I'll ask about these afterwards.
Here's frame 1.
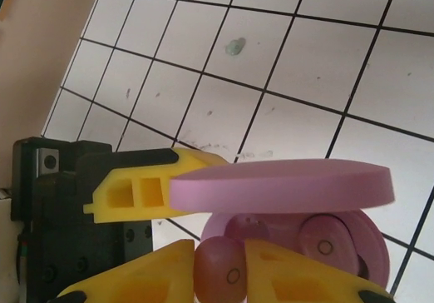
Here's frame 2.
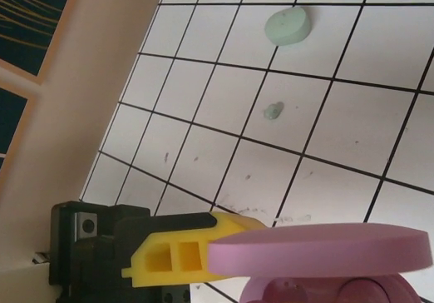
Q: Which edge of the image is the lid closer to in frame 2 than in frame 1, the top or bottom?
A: bottom
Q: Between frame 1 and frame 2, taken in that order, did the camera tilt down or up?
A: up
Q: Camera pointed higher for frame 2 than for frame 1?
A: yes
